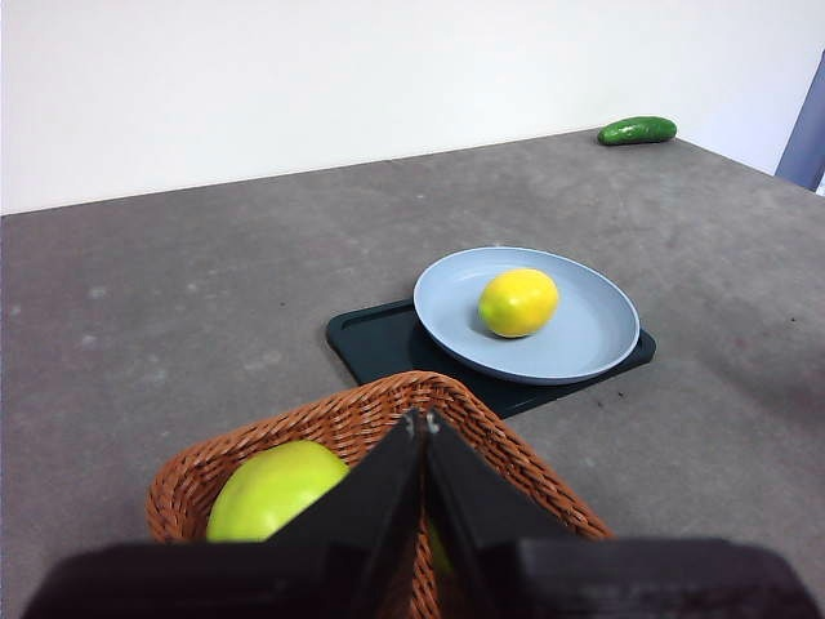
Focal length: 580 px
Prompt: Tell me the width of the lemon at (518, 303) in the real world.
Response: 0.072 m

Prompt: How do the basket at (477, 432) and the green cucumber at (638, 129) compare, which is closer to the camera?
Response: The basket

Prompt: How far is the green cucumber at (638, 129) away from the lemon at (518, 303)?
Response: 0.656 m

